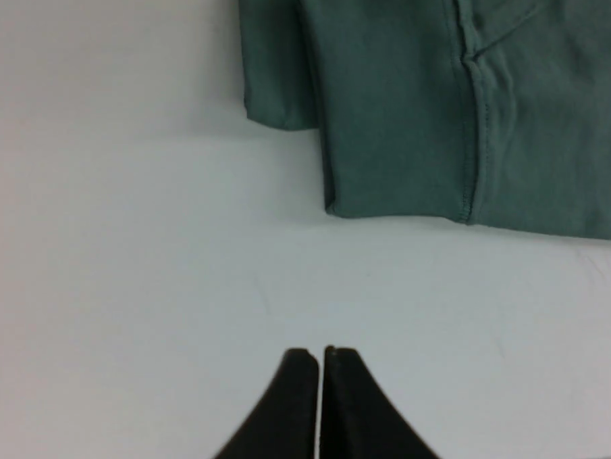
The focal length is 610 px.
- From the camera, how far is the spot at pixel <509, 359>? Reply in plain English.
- The range from the camera to the spot at pixel <509, 359> is 24.3 centimetres.
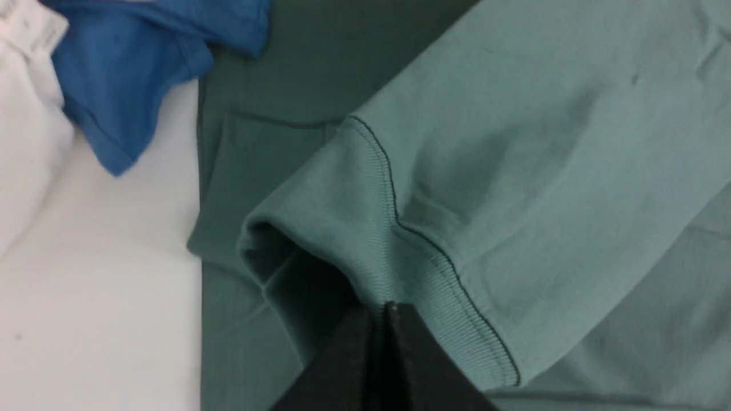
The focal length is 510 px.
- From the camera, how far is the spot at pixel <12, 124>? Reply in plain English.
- The range from the camera to the spot at pixel <12, 124> is 23.8 centimetres.
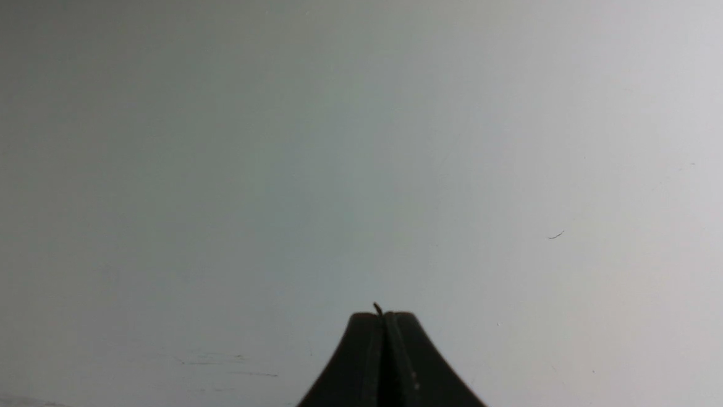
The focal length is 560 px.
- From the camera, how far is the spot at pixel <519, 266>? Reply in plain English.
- The range from the camera to the spot at pixel <519, 266> is 77.4 centimetres.
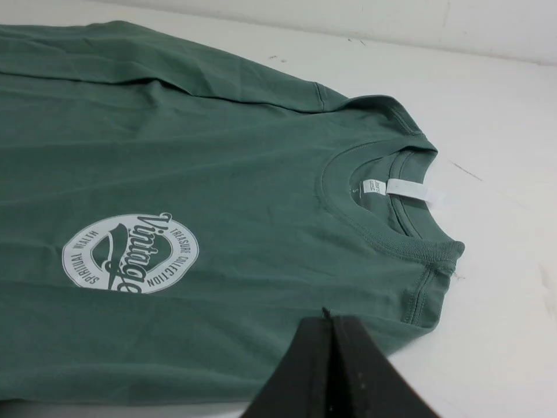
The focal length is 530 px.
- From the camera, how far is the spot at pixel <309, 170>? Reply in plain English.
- The range from the camera to the spot at pixel <309, 170> is 43.7 centimetres.
